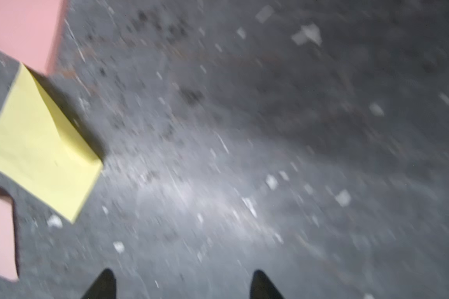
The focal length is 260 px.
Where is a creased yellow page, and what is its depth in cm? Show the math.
Position in the image: (35, 149)
Opposite edges: (0, 112), (98, 177)
Size in the image = √((98 - 0)² + (177 - 112)²) = 118 px
Real size ≈ 7.8 cm
Distance from the camera = focal length × real size / size in the image = 260 × 7.8 / 118 = 17.2 cm
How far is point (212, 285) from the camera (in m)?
0.173
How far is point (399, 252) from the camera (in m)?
0.139
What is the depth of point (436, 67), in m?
0.115
